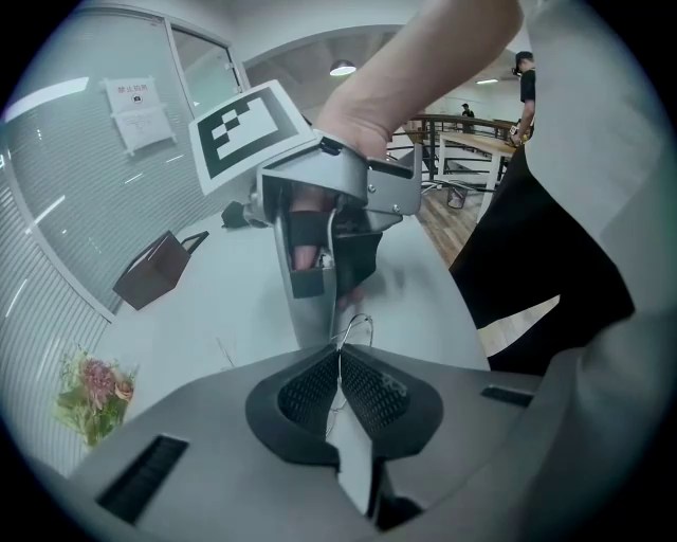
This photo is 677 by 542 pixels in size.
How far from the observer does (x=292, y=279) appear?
0.107 m

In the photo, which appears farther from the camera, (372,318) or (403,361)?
(372,318)

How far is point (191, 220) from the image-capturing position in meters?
0.749

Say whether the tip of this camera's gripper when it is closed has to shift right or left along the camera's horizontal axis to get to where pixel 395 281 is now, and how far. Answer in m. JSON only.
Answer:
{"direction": "right", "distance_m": 0.057}

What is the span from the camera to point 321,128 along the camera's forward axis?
11.7cm

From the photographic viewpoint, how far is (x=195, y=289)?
247mm

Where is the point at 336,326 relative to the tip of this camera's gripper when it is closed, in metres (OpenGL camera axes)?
(-0.008, -0.004, -0.039)

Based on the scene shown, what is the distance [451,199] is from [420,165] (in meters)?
2.120

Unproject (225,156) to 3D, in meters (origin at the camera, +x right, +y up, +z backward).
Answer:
(-0.070, 0.070, -0.076)

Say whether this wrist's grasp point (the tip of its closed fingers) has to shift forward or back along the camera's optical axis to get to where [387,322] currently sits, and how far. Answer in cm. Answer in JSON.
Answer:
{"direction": "forward", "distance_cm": 3.1}

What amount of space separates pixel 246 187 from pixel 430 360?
0.643 feet

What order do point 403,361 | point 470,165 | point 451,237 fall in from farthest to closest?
point 470,165 → point 451,237 → point 403,361

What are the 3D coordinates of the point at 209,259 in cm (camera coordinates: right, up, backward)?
(-29.2, 1.7, -31.1)

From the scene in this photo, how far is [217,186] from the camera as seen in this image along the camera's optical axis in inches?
3.02

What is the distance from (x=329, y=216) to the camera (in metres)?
0.113

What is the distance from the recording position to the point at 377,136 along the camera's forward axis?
0.129 meters

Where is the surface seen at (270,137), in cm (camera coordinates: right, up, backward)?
(-4.2, 8.1, -7.9)

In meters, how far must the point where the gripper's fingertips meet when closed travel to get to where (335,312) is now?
0.051

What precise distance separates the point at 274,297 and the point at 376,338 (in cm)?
13.1

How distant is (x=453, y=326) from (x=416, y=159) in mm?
154

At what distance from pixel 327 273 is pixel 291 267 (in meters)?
0.025

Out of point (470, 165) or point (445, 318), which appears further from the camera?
point (470, 165)

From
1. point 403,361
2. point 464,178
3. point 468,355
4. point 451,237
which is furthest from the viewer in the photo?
point 464,178

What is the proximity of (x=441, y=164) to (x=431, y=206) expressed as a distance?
1.889ft

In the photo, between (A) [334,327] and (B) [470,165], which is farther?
(B) [470,165]

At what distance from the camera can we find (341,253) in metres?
0.147

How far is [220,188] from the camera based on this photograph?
0.267 ft
